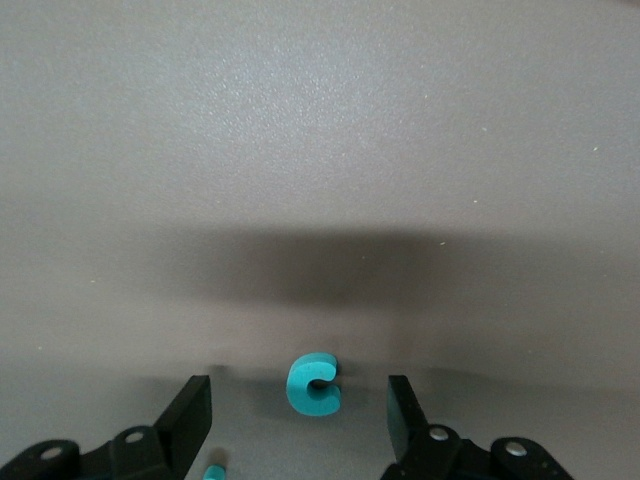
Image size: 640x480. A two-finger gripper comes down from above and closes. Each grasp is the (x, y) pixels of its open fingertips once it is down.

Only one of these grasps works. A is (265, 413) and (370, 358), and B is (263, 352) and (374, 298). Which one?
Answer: A

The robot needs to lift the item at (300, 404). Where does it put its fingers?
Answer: [[251, 417], [383, 353]]

